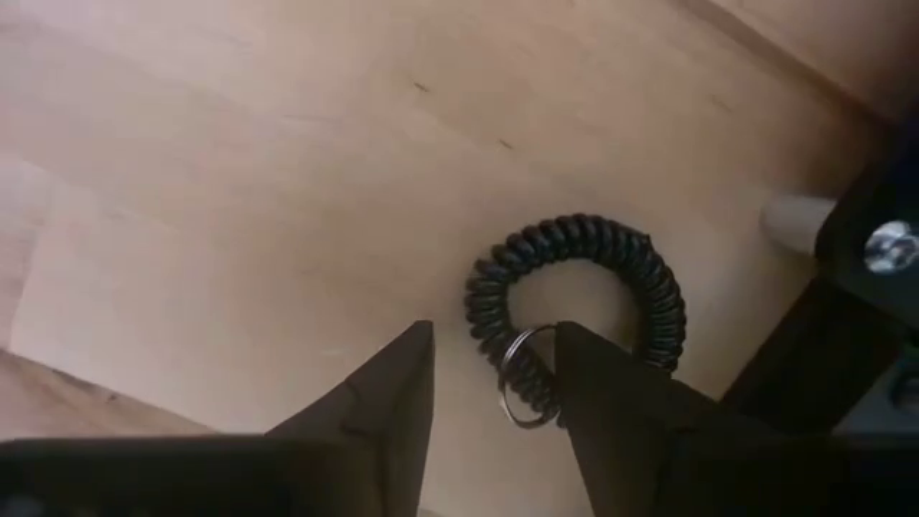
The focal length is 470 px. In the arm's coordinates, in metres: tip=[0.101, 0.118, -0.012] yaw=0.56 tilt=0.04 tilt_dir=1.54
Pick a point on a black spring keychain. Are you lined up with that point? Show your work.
Black spring keychain: at (577, 312)
Where the gripper would land: (500, 341)
Gap right in the picture ≈ 0.018 m
Gap up in the picture ≈ 0.006 m
Picture right, in the arm's axes = (cos(yaw), sin(yaw)) = (cos(0.56), sin(0.56)) = (0.847, 0.531)
Picture up, in the arm's axes = (-sin(yaw), cos(yaw)) = (-0.531, 0.847)
Move = gap right × picture right + gap up × picture up = 0.018 × (0.847, 0.531) + 0.006 × (-0.531, 0.847) = (0.012, 0.015) m
New position = tip + move = (0.101, 0.118) + (0.012, 0.015) = (0.113, 0.133) m
Length of the move = √(0.012² + 0.015²) = 0.019 m
Lined up (within 0.02 m)? 0.019 < 0.02, so yes
